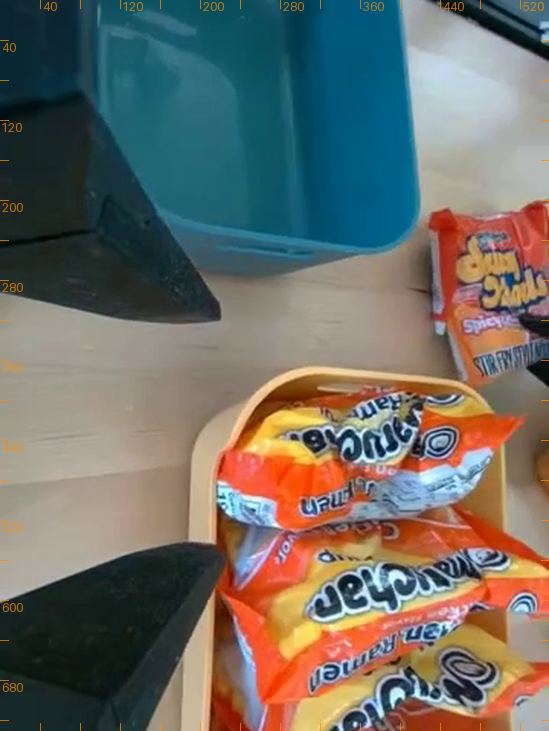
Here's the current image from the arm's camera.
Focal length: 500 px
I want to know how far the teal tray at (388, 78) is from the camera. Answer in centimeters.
23.9 cm
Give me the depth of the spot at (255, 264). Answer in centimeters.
23.9 cm
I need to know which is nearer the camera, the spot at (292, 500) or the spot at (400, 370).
The spot at (292, 500)
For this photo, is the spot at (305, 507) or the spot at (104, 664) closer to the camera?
The spot at (104, 664)
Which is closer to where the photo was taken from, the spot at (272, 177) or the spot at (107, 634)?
The spot at (107, 634)
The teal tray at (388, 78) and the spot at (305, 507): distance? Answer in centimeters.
20.3 cm
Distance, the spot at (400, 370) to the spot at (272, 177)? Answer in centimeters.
14.2 cm
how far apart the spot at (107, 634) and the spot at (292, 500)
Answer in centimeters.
9.9 cm
